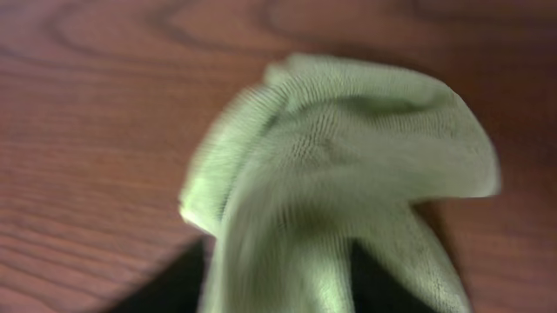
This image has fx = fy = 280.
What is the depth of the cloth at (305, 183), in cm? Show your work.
Physical span ~ 20.5 cm
Edge pixels: (186, 183), (499, 183)
Span in the image = 499 - 186 = 313 px
Distance = focal length * physical span / span in the image = 280 * 20.5 / 313 = 18.3 cm
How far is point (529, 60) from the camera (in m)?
0.176
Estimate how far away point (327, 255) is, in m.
0.182
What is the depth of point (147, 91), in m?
0.226
